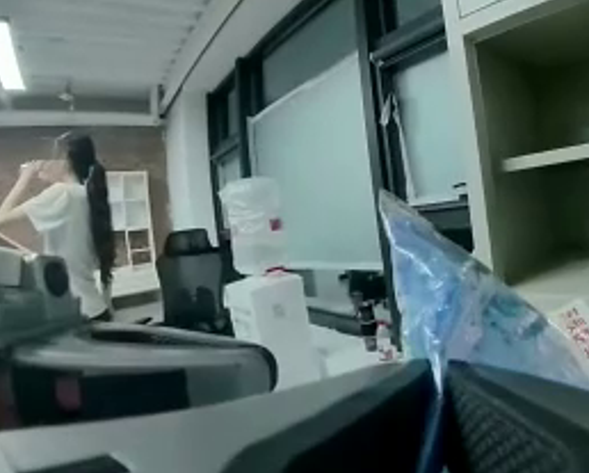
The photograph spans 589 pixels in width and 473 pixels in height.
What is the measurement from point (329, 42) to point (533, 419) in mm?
2365

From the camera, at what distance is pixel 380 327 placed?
1.596m

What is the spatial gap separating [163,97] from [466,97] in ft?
15.141

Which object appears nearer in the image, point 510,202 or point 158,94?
point 510,202

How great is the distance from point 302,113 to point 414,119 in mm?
1016

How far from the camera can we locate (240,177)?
3.163 meters

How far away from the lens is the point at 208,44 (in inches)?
113.87

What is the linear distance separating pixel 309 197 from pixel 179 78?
2390 mm

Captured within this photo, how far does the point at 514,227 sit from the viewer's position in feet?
1.702

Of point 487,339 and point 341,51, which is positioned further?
point 341,51

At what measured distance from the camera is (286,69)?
8.427ft

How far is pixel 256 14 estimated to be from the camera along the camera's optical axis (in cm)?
244.2

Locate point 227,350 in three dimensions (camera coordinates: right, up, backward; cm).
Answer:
(-3.0, -4.8, -15.4)

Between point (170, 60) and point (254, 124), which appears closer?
point (254, 124)

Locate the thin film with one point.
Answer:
[466,307]

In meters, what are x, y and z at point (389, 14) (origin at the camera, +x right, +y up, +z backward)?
(0.426, 1.190, -1.598)

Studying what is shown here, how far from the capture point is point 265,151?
113.34 inches

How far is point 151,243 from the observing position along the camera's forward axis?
14.900 feet
